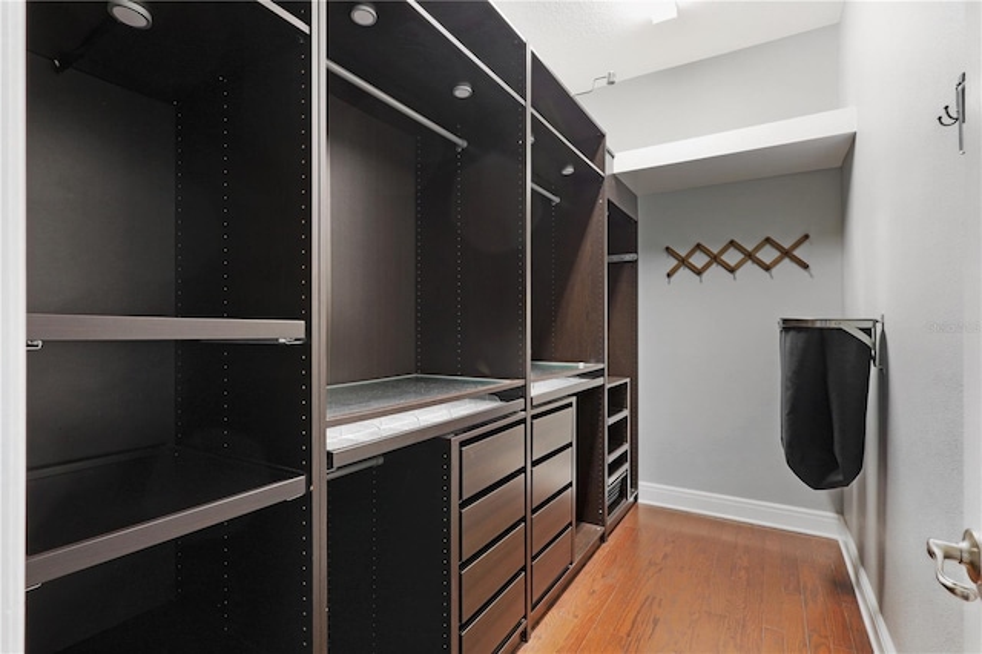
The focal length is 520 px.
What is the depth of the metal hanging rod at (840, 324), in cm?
186.1
